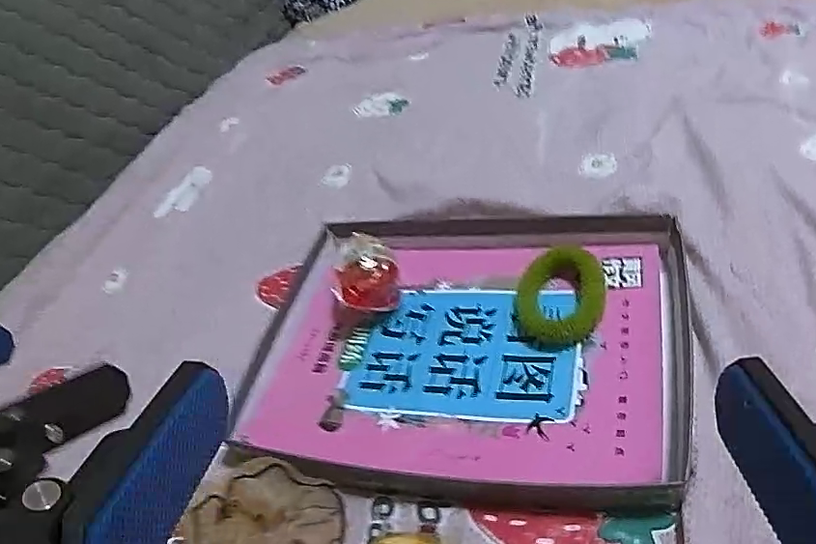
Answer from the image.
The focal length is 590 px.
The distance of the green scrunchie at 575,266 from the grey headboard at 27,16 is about 83.1 cm.
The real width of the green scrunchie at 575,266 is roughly 6.5 cm.
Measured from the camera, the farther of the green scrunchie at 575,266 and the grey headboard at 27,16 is the grey headboard.
